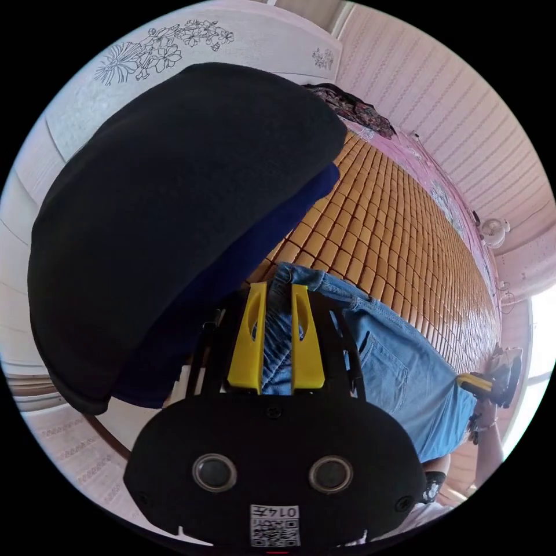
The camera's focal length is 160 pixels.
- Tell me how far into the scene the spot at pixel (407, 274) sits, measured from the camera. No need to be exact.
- 211 millimeters
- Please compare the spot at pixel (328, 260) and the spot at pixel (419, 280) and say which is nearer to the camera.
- the spot at pixel (328, 260)
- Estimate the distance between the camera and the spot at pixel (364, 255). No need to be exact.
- 198 millimeters
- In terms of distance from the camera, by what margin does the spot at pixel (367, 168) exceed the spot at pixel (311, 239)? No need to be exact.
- 86 millimeters
